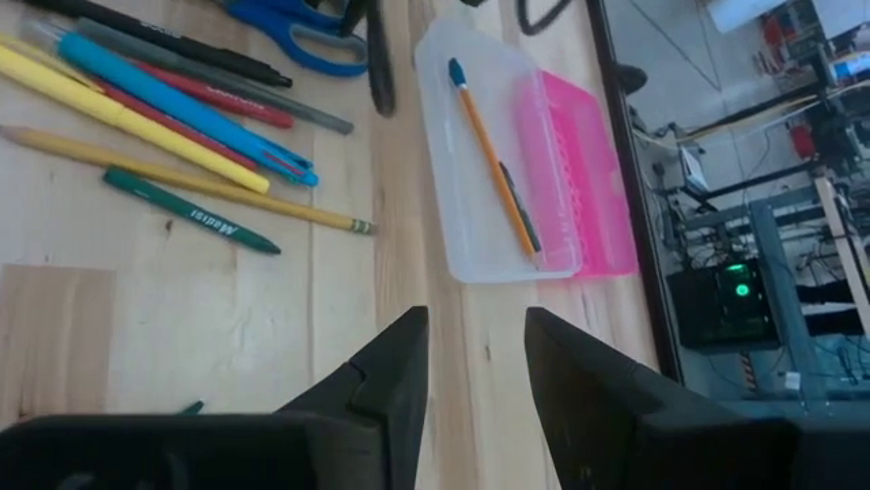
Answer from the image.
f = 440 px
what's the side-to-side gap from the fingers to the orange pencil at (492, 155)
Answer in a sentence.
Relative to the jaws, the side-to-side position of the orange pencil at (492, 155) is 3.9 centimeters to the right.
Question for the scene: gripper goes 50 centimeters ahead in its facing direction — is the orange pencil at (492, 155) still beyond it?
No.
